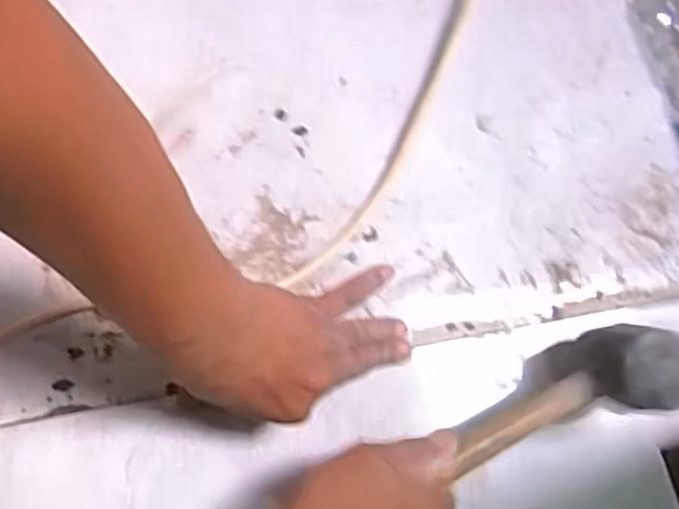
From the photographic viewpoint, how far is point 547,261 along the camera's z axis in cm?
57.4

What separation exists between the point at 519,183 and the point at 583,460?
0.732ft

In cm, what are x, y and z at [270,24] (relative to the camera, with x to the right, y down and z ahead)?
(-6.1, -20.0, 60.0)

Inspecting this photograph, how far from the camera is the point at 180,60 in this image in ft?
1.91

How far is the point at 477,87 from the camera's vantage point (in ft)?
1.98

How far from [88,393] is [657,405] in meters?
0.38

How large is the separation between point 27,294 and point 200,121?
19.5 cm

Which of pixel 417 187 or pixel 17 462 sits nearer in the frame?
pixel 17 462

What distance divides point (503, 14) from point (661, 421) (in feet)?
1.18

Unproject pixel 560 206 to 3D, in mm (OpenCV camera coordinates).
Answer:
(178, -39, 587)

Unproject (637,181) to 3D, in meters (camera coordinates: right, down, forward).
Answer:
(0.241, -0.060, 0.595)

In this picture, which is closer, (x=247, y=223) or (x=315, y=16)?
(x=247, y=223)

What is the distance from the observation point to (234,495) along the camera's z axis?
0.49m

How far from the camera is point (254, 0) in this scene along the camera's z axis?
60.6 centimetres

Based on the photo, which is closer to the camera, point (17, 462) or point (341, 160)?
point (17, 462)

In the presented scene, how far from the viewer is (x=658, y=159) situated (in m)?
0.60

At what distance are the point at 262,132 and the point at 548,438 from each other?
0.34 m

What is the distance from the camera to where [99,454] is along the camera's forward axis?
0.49m

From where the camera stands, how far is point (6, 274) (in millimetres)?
517

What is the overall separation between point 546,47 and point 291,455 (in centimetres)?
40.6

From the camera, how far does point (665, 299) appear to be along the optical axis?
57.3cm
